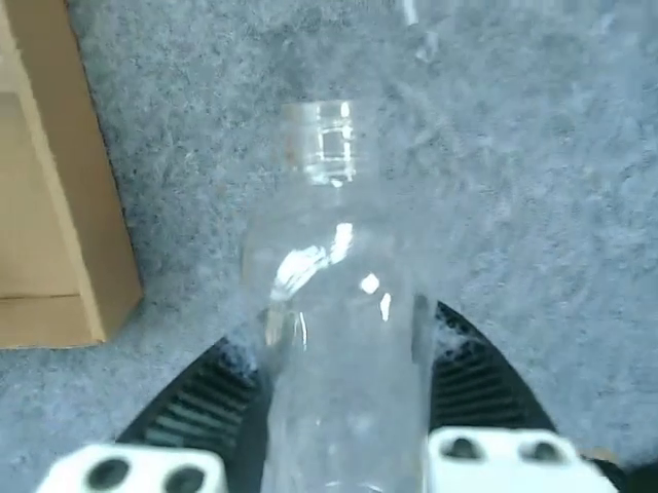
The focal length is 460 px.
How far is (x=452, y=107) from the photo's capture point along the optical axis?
0.189 m

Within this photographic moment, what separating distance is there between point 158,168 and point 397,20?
11.9 centimetres

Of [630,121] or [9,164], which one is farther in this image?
[9,164]

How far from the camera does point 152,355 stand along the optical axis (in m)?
0.247

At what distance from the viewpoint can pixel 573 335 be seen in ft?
0.732

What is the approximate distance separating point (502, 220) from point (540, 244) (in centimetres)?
2.1

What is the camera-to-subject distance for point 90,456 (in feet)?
0.247

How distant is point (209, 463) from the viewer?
75mm

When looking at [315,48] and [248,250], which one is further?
[248,250]

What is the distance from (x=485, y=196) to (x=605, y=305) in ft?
0.259

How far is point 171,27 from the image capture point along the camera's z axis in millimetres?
186

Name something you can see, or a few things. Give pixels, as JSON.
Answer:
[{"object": "clear bottle", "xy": [335, 298]}]

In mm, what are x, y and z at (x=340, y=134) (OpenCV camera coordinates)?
(5, -47, 192)

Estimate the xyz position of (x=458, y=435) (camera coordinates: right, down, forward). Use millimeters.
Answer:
(22, 32, 79)

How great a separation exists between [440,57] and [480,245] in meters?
0.083

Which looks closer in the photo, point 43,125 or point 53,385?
point 43,125

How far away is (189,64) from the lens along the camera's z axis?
19.1 cm

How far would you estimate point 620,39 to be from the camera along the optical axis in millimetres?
175
